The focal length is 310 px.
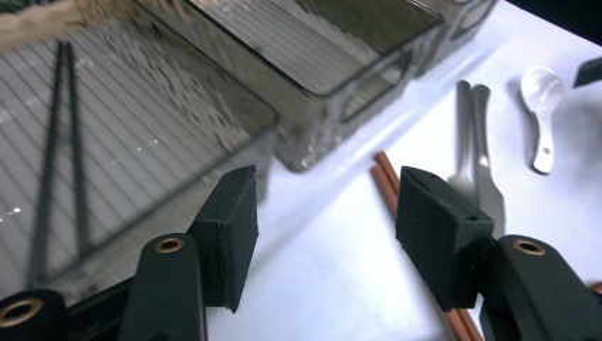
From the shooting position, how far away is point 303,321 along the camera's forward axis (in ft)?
0.579

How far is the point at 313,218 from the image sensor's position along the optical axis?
0.700 ft

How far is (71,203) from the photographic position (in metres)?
0.190

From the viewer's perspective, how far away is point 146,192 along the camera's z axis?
0.660 feet

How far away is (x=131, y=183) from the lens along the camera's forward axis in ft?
0.666

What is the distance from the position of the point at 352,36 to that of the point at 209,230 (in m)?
0.305

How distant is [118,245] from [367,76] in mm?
156

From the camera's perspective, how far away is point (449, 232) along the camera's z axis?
7.3 cm

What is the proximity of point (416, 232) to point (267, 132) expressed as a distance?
0.086 metres

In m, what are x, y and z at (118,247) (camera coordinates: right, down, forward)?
(-0.067, 0.028, 0.112)

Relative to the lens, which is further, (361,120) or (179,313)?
(361,120)

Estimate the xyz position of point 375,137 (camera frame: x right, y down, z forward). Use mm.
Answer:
(64, -28, 264)

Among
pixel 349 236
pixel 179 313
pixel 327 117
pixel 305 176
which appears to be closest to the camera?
pixel 179 313

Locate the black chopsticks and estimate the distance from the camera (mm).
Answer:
(51,151), 207 mm

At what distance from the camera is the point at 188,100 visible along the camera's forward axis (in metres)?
0.220

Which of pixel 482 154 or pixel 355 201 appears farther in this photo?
pixel 482 154

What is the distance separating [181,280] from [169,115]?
208 mm

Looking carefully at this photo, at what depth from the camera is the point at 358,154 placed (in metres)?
0.251
